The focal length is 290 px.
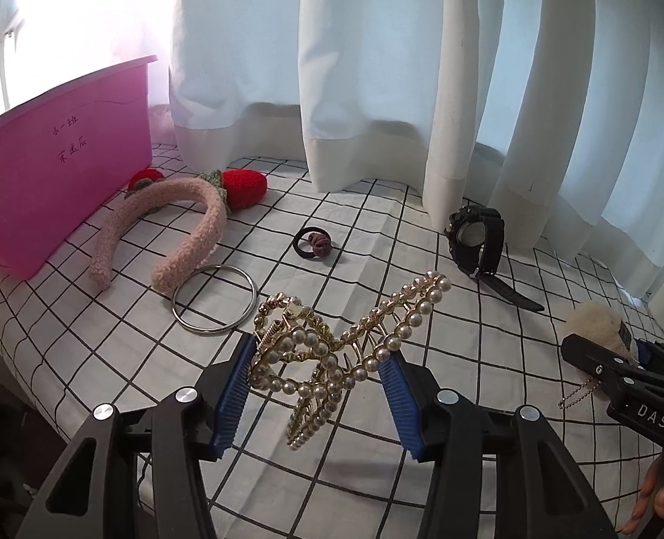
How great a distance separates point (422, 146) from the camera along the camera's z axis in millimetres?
358

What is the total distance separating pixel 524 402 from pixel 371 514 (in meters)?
0.145

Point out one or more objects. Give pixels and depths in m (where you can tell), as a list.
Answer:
- checked cloth (484, 376): 0.195 m
- silver bangle (214, 300)
- red knitted strawberry (246, 186): 0.302 m
- pink fuzzy headband (203, 238): 0.236 m
- dark hair tie (313, 243)
- black watch (479, 238)

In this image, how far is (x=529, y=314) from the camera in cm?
24.5

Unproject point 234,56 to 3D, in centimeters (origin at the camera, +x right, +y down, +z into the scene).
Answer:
(-12.9, -29.0, 30.1)

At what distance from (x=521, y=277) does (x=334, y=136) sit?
0.899 ft

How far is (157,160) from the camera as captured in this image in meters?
0.409

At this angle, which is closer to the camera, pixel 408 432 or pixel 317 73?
pixel 408 432

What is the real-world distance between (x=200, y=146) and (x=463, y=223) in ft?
1.161

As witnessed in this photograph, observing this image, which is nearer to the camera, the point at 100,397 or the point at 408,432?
the point at 408,432

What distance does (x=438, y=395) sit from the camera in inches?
3.02

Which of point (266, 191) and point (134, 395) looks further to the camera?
point (266, 191)

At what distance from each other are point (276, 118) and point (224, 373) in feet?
1.342

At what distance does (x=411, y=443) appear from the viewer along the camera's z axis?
0.069 meters

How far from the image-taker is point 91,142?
24.5 cm

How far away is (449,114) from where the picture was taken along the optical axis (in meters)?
0.237

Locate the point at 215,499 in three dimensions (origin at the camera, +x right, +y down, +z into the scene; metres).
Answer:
(-0.064, 0.132, 0.117)

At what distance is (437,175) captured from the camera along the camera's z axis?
0.289 meters
